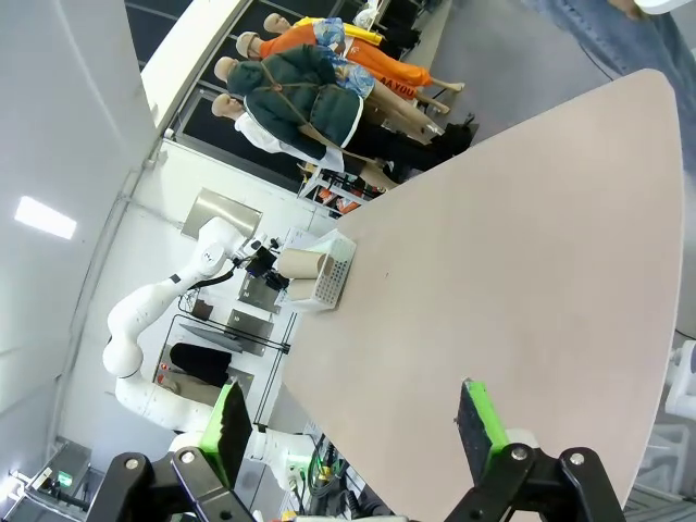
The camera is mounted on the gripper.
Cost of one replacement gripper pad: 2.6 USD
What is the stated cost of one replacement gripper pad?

The stated cost of one replacement gripper pad is 2.6 USD.

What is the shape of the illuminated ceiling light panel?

The illuminated ceiling light panel is rectangular.

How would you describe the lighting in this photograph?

Bright artificial indoor lighting.

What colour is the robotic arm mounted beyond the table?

The robotic arm is predominantly white.

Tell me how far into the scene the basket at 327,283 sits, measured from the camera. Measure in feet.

That's 3.3 feet.

